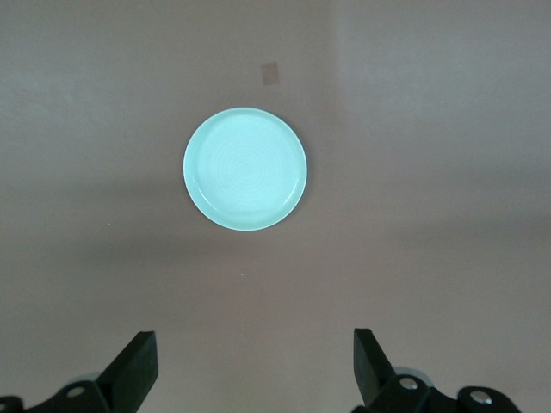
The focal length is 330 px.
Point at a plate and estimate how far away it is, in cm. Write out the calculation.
Position in the image: (245, 169)
Edge pixels: (183, 169), (306, 169)
Size in the image = 306 - 183 = 123 px
Actual size ≈ 18.8 cm
Depth = focal length * actual size / size in the image = 330 * 18.8 / 123 = 50.4 cm
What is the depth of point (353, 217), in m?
0.538
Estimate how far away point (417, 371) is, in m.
0.605
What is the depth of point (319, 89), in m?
0.489
